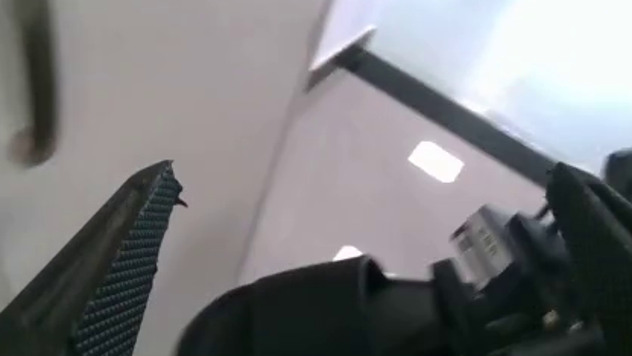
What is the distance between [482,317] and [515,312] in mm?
21

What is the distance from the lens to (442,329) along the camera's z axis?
11.62 inches

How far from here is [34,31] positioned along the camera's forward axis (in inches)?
6.65

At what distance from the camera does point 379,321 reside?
30.2 cm

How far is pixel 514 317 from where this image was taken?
26.7cm

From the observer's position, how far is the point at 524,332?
26.3 cm

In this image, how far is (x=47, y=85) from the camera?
0.608ft

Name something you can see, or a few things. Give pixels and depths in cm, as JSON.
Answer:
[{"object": "handle", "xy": [31, 54], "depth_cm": 17.1}]

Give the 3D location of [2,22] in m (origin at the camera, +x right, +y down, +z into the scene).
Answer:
(-0.097, -0.048, 0.156)

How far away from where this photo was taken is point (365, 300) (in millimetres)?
306

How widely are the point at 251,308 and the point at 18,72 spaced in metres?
0.198

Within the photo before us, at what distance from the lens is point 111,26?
8.05 inches

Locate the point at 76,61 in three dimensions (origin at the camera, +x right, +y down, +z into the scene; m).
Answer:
(-0.091, -0.044, 0.193)
